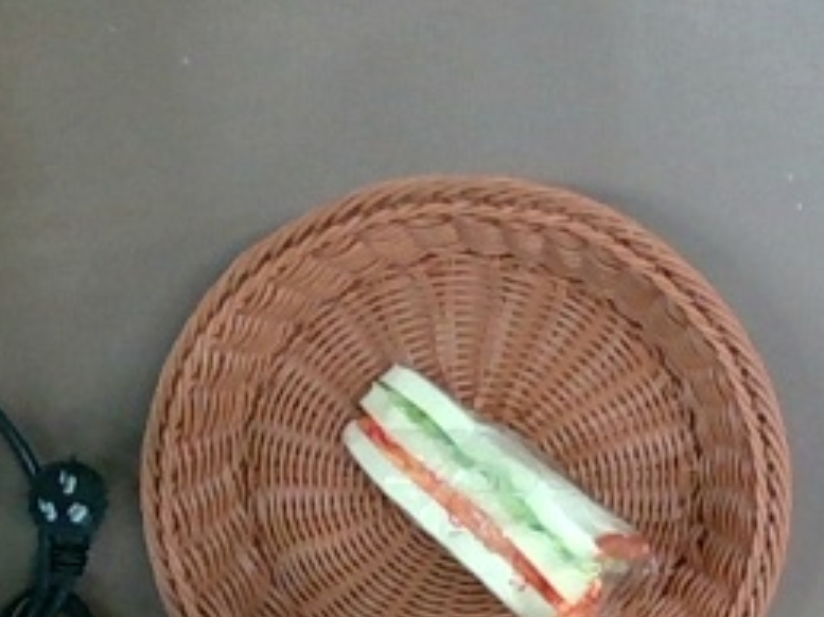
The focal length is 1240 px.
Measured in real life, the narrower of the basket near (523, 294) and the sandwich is the sandwich.
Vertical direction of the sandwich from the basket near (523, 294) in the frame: down
